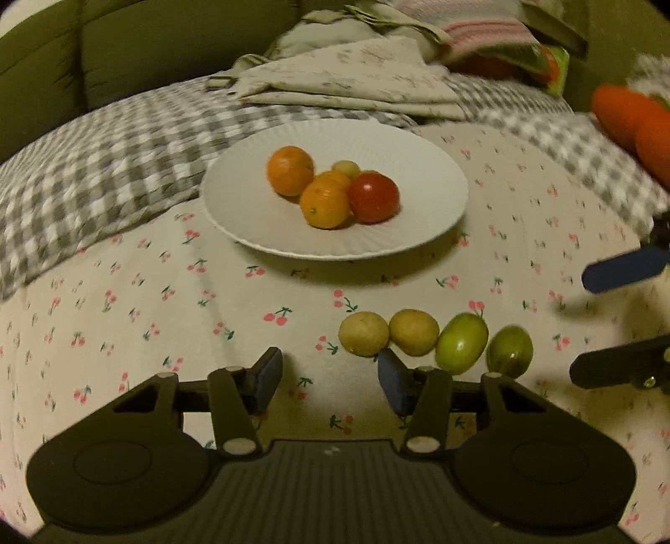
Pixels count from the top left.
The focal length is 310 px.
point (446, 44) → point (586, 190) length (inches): 14.9
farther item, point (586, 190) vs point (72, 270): point (586, 190)
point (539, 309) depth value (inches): 7.4
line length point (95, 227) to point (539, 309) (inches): 15.0
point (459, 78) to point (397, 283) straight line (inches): 19.4
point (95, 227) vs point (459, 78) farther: point (459, 78)
